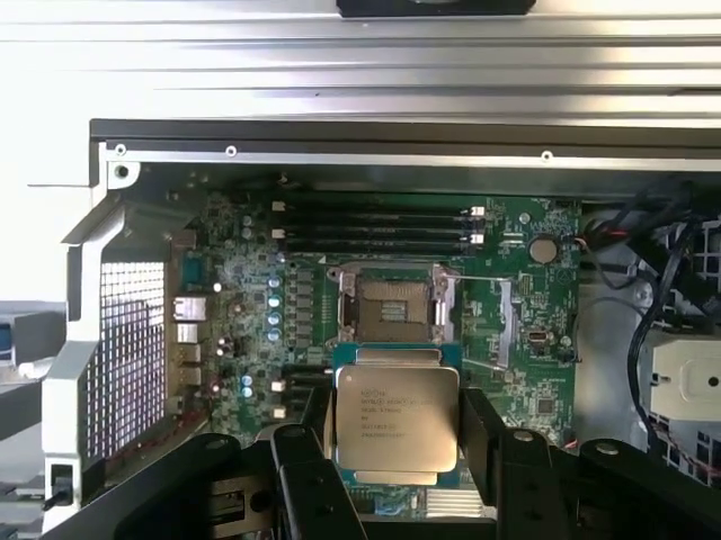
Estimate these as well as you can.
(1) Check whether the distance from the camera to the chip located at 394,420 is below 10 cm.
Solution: No
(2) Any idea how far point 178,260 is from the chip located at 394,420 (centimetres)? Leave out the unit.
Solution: 24.9
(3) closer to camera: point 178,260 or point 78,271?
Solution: point 78,271
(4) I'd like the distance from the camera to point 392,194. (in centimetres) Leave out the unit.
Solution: 34.4
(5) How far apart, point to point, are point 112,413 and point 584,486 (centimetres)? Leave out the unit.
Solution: 23.4
